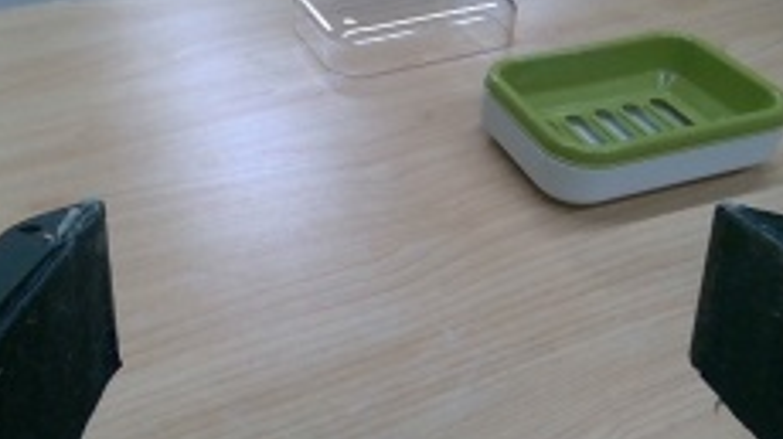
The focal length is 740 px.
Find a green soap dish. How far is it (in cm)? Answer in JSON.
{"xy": [624, 117], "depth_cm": 38.8}
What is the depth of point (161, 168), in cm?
37.9
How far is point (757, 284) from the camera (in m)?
0.091
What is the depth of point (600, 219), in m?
0.339
